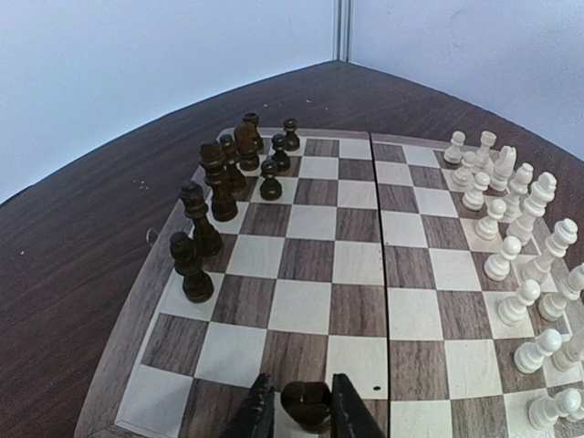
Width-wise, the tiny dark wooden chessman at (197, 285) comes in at 13 mm.
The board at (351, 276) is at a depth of 164 mm.
